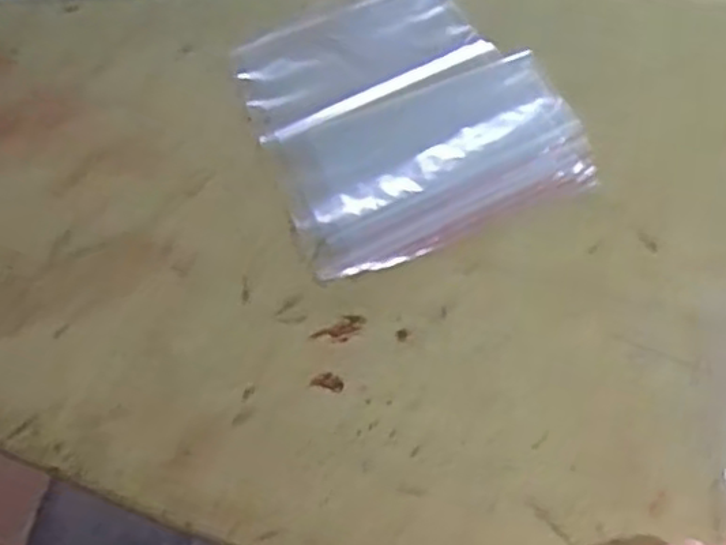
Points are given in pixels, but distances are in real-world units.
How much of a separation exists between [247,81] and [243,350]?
0.580ft

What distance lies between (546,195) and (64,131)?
0.282m

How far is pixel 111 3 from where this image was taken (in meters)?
0.572

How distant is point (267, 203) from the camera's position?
17.53 inches

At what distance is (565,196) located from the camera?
40.7cm

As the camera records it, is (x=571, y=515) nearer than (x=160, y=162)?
Yes

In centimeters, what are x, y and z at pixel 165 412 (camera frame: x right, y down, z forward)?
(-8.4, 5.9, 39.9)

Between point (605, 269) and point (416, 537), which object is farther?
point (605, 269)

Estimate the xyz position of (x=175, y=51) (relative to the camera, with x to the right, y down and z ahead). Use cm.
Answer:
(-11.4, -13.8, 52.8)

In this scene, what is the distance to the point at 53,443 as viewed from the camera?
0.397m

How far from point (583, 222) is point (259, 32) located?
0.245 m

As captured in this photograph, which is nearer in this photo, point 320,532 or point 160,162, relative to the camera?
point 320,532

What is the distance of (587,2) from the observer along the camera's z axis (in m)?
0.469

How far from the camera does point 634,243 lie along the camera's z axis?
1.269 feet

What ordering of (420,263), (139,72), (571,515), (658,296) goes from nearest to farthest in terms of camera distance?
(571,515), (658,296), (420,263), (139,72)

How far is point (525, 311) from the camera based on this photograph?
382mm

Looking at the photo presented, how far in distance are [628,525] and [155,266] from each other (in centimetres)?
25.3

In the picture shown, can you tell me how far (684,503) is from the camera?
1.057 feet

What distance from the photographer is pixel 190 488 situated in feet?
1.236

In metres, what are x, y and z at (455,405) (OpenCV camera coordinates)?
(0.041, 0.057, 0.368)

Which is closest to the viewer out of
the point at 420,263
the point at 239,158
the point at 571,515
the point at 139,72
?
the point at 571,515

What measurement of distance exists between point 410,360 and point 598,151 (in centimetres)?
14.3

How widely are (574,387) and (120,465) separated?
19.6 cm
